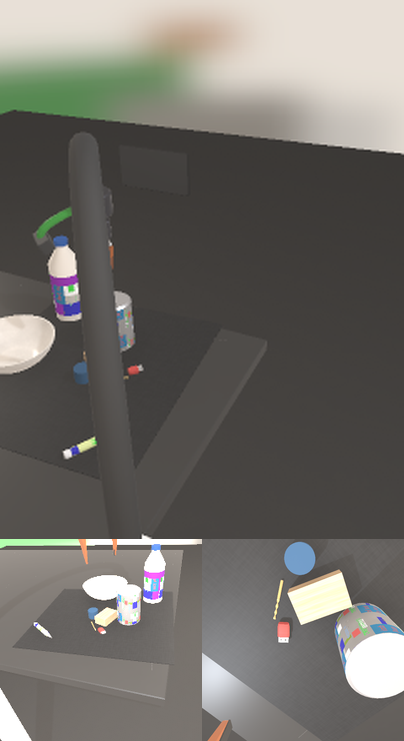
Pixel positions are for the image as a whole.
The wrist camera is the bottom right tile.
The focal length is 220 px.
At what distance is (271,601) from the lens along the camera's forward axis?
297 millimetres

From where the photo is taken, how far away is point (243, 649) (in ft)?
1.077

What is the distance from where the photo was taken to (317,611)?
274 millimetres

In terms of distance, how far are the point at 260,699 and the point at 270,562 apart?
8.43 inches

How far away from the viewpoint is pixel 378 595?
0.289 meters

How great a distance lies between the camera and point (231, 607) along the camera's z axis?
0.990ft

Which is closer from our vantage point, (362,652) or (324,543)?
(362,652)

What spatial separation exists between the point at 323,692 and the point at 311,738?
10.6cm

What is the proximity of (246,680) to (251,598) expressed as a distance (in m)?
0.130

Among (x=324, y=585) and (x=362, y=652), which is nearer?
(x=362, y=652)

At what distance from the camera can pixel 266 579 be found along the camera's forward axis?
0.935 feet

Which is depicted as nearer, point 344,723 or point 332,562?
point 332,562

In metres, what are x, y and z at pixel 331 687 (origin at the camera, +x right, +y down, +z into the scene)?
(0.045, 0.076, 0.353)

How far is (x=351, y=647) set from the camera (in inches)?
8.28

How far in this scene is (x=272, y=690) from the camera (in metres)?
0.358

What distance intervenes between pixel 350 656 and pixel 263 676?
7.10 inches

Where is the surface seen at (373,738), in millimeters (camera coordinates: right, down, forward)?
(524, 724, 1616)
